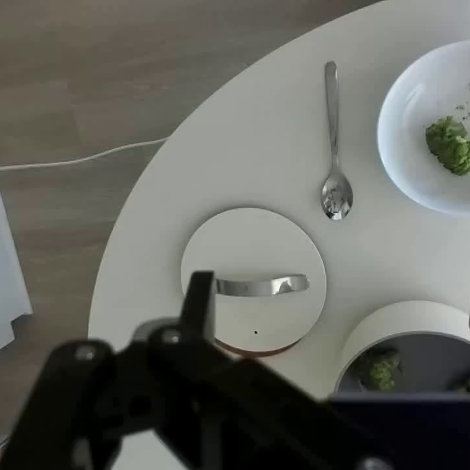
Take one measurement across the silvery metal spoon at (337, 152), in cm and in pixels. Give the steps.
Real size ≈ 17.4 cm
Edges: (337, 74), (337, 220)
Apparent size = 220 − 74 = 146 px
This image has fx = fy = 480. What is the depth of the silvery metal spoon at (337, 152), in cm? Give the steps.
Distance from the camera = focal length × real size ÷ apparent size = 480 × 17.4 ÷ 146 = 57.2 cm
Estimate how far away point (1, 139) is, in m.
1.600
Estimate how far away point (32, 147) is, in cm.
157.7
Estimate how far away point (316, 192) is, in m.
0.605
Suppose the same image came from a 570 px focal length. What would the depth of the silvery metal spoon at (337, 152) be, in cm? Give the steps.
Distance from the camera = focal length × real size ÷ apparent size = 570 × 17.4 ÷ 146 = 67.9 cm
